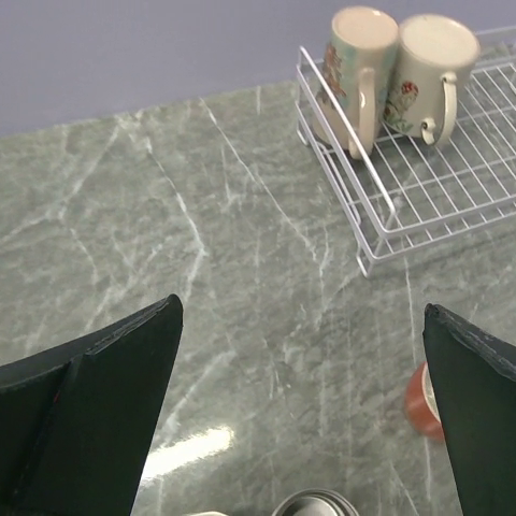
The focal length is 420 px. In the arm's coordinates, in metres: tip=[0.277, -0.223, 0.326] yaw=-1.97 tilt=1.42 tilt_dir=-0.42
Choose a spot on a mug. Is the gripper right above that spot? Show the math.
Mug: at (439, 53)
Going straight down, the gripper lands at: (274, 437)
Gap right in the image ≈ 0.158 m
Gap up in the image ≈ 0.395 m
Image right, in the arm's axes = (cos(yaw), sin(yaw)) = (cos(-1.97), sin(-1.97)) = (-0.389, -0.921)
Image up, in the arm's axes = (-sin(yaw), cos(yaw)) = (0.921, -0.389)
Move = gap right × image right + gap up × image up = 0.158 × (-0.389, -0.921) + 0.395 × (0.921, -0.389) = (0.302, -0.299) m
New position = tip + move = (0.277, -0.223) + (0.302, -0.299) = (0.579, -0.522) m
Distance to move = √(0.302² + (-0.299)²) = 0.425 m
Lined up (within 0.02 m)? 0.425 ≥ 0.02, so no
